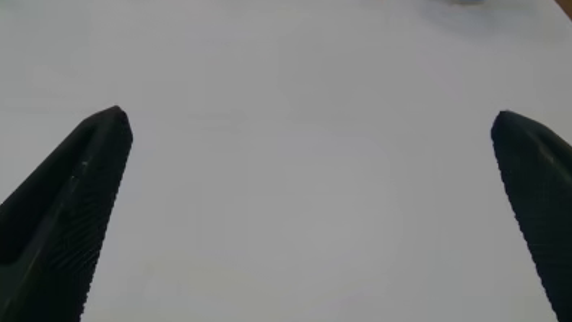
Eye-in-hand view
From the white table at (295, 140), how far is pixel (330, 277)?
The distance is about 10.5 centimetres.
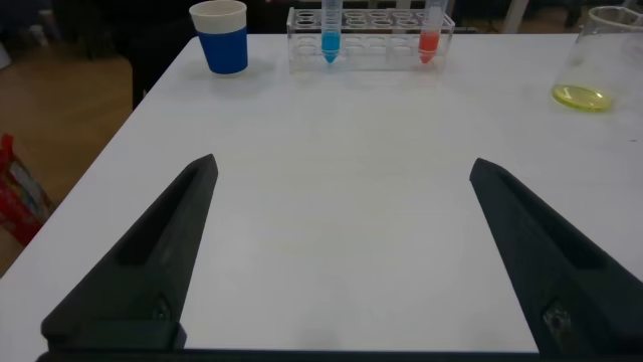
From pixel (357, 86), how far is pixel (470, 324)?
The distance is about 33.9 centimetres.
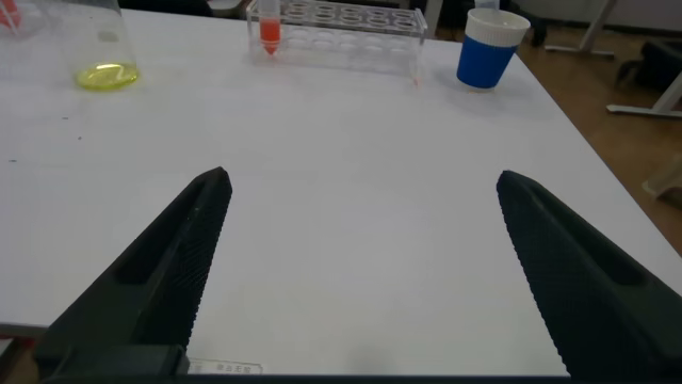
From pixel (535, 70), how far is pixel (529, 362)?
The distance is about 267.3 centimetres.
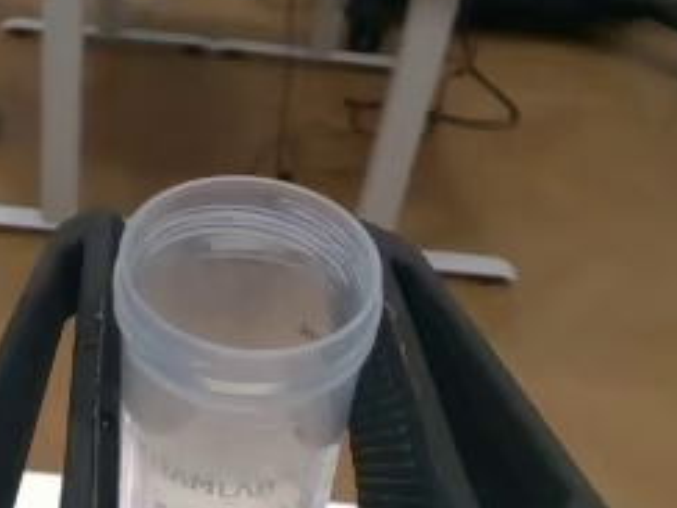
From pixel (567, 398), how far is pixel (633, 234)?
The distance is about 62.4 centimetres.
